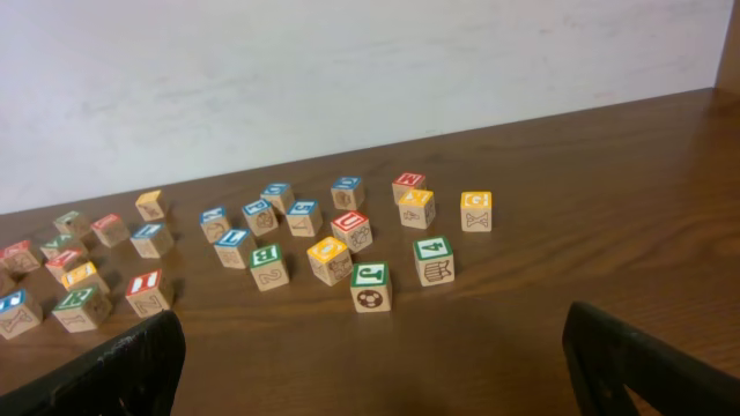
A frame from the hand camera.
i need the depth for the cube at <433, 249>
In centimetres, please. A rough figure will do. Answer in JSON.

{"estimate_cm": 33}

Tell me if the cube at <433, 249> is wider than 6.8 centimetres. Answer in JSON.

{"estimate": false}

